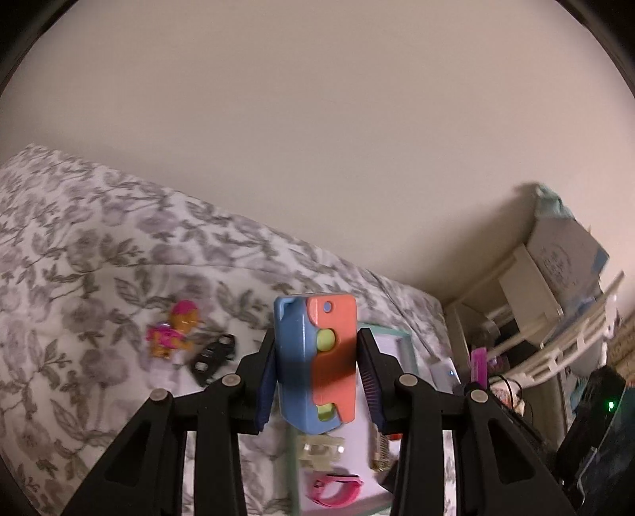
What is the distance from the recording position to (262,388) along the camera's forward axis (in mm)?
79

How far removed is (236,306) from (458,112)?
481mm

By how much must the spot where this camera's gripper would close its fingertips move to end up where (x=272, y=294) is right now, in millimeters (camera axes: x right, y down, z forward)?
(-67, -3, 237)

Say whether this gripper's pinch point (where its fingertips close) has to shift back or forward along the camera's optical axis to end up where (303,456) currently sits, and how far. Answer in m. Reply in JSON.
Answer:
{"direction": "forward", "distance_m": 0.087}

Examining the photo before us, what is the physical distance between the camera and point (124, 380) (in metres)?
0.190

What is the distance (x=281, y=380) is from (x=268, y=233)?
0.369m

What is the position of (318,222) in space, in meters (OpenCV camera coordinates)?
(0.003, -0.098, 0.465)

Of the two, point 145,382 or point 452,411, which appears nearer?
point 452,411

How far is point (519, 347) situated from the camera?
63.3cm

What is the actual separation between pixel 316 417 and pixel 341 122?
389 mm

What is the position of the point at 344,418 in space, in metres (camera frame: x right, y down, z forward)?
(0.014, 0.072, 0.105)

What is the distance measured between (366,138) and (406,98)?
10.1 cm

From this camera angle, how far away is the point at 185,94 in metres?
0.281

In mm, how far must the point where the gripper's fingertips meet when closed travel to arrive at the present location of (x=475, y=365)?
178

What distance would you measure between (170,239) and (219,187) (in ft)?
0.453

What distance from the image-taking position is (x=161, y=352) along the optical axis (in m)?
0.220

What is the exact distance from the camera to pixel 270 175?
0.397m

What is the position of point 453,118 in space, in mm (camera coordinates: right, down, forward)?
(236, -266, 307)

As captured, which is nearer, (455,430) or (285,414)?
(455,430)

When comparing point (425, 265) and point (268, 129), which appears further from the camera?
point (425, 265)

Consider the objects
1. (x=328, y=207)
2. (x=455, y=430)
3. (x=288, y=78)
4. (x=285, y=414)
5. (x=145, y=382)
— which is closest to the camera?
(x=455, y=430)

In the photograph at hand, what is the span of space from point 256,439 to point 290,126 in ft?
1.454

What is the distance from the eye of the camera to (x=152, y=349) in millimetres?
232

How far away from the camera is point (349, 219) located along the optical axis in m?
0.462

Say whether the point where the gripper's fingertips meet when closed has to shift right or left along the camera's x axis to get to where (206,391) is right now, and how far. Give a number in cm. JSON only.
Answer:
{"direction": "left", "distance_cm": 3.8}

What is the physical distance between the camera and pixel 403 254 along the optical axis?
52.4cm

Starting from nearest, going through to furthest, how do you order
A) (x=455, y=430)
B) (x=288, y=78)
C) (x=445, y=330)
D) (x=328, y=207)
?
(x=455, y=430), (x=288, y=78), (x=328, y=207), (x=445, y=330)
